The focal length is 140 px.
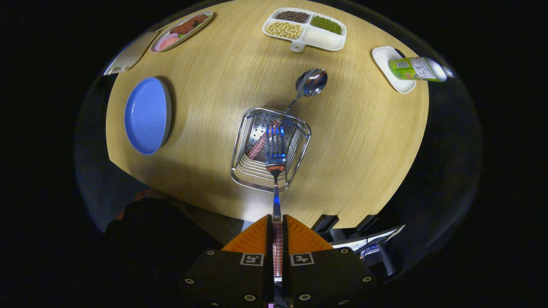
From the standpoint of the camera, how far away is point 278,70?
0.192 meters

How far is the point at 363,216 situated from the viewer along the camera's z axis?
1.126ft

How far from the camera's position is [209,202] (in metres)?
0.321

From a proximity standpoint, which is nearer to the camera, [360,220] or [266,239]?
[266,239]

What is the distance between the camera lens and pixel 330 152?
0.256 m

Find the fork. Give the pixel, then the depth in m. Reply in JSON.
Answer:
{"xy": [275, 160], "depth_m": 0.155}

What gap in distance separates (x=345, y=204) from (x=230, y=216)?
310mm

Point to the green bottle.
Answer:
[418, 69]

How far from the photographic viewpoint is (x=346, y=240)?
0.386 m

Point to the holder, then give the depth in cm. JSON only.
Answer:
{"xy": [244, 171], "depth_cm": 27.0}

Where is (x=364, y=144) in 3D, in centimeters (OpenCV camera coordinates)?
(17.9, -3.6, 24.7)

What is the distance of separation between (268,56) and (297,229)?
0.286 meters

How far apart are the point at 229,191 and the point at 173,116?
0.772 ft

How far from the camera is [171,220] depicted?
238 mm

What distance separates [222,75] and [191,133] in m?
0.143

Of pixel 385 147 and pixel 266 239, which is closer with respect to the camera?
pixel 266 239

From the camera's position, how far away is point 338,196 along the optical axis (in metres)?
0.301

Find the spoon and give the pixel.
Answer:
(311,82)

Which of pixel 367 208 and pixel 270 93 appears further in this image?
pixel 367 208

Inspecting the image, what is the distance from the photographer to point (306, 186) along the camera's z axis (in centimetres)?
28.9

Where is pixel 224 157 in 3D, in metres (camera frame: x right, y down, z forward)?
(-0.104, -0.005, 0.264)
